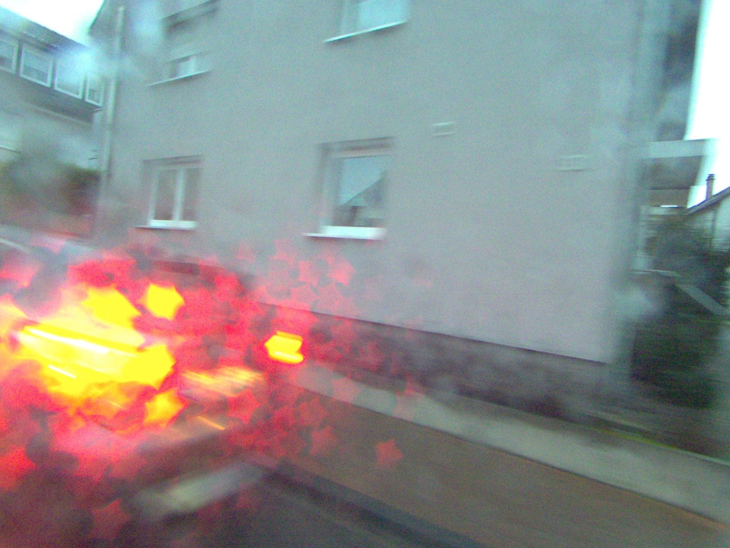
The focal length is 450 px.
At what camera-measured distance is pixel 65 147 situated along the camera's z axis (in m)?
19.0

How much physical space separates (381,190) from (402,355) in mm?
2252

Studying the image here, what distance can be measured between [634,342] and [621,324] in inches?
113

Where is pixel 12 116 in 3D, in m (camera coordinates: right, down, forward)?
(-13.69, -5.88, 17.47)

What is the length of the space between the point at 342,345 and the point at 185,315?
8.21ft

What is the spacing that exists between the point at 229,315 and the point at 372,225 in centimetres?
367

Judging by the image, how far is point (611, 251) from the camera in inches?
176

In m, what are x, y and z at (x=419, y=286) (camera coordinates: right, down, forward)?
(0.66, 0.14, 5.56)

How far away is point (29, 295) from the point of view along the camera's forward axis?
207cm

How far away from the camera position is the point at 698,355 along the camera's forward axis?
5.97 meters

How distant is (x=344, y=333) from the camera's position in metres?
5.35

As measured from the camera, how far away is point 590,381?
440 centimetres

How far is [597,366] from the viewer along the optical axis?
4.46 m

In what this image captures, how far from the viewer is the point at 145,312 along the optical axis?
9.02 feet

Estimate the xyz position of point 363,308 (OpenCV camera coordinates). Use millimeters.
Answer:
(-19, 453, 5999)

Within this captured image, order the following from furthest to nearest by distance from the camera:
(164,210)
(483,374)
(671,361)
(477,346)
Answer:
(164,210)
(671,361)
(477,346)
(483,374)

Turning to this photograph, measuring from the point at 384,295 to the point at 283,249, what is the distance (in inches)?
75.3

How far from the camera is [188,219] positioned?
28.2 feet

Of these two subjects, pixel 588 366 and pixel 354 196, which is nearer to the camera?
pixel 588 366

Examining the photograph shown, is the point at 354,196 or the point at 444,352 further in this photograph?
the point at 354,196

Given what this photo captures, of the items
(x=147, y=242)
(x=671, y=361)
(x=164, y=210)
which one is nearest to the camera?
(x=671, y=361)

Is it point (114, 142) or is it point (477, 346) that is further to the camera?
point (114, 142)

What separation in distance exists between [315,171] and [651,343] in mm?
4980
